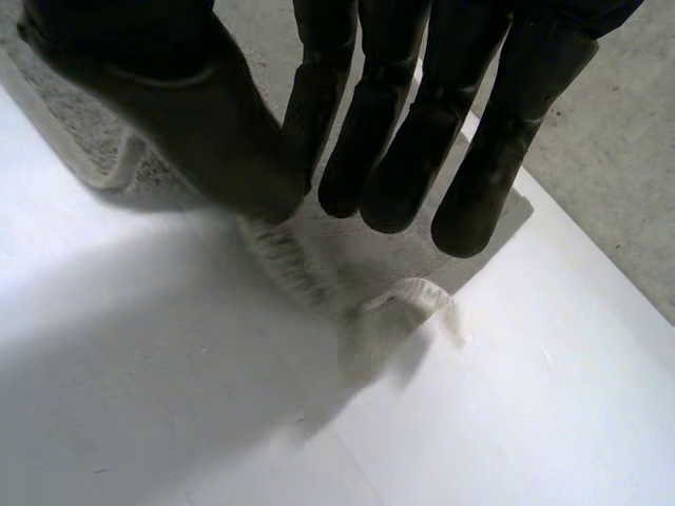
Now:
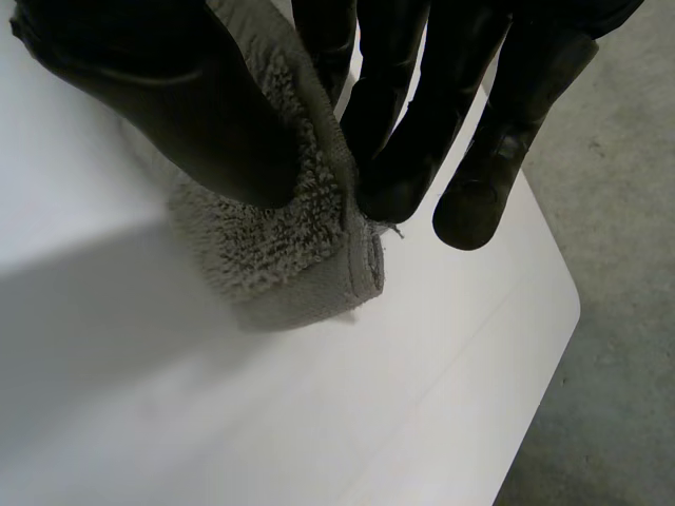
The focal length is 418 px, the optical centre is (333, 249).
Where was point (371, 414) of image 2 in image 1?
out of view
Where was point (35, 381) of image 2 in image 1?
out of view
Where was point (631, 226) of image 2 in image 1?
out of view
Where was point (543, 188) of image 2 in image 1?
[642, 273]
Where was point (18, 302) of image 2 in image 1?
out of view
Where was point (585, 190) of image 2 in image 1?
out of view
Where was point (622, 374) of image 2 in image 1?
out of view
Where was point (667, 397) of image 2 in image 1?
out of view
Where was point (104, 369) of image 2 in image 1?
out of view
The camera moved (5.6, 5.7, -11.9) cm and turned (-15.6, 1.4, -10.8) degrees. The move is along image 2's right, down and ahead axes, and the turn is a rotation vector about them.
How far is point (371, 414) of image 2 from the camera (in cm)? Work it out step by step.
Same point in image 1: out of view, so can't triangulate
Depth ≈ 30.7 cm
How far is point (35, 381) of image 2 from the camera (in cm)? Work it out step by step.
Same point in image 1: out of view, so can't triangulate
Depth ≈ 18.6 cm
